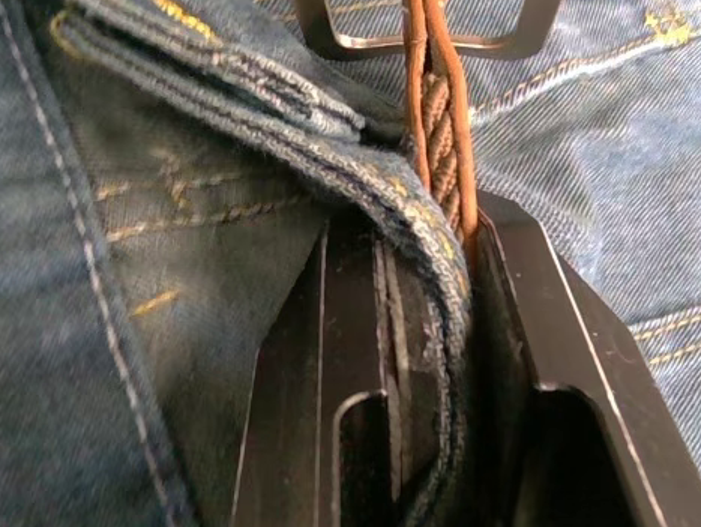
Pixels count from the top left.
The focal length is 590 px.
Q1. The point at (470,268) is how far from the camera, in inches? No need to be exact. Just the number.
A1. 3

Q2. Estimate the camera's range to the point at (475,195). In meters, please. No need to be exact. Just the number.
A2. 0.07

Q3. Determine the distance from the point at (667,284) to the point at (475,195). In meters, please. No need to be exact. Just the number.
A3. 0.08

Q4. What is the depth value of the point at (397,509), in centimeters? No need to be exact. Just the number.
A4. 6

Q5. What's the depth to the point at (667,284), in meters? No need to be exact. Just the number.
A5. 0.13

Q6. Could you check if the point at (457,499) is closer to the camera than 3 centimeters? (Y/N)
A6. N.

